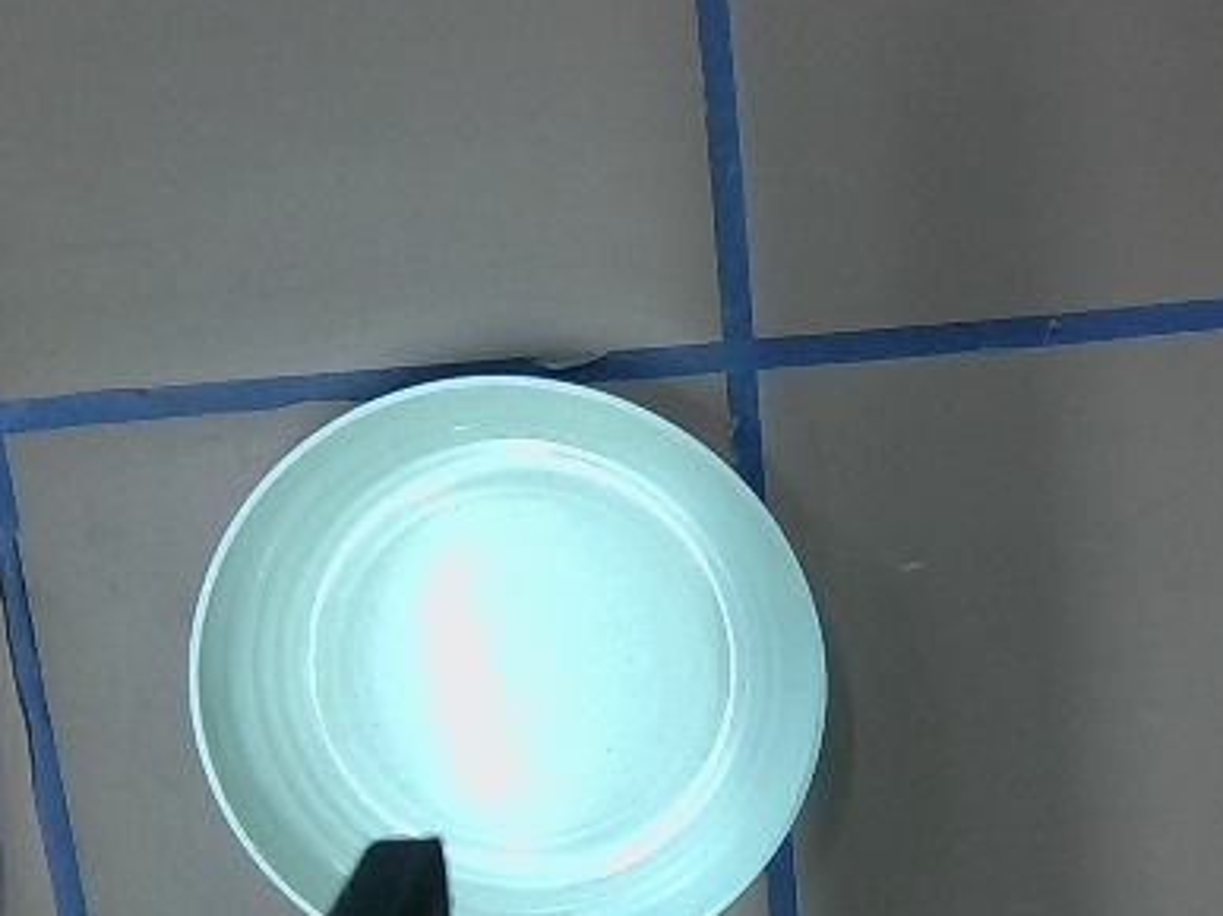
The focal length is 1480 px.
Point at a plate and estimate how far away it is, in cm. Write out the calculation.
Location: (510, 630)
Edge pixels: (215, 554), (802, 796)
Apparent size = √((802 - 215)² + (796 - 554)²) = 635 px
Actual size ≈ 20.0 cm
Depth = focal length · actual size / apparent size = 1480 · 20.0 / 635 = 46.6 cm
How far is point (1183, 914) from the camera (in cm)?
51.4
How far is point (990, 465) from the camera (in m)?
0.480
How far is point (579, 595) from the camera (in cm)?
47.8
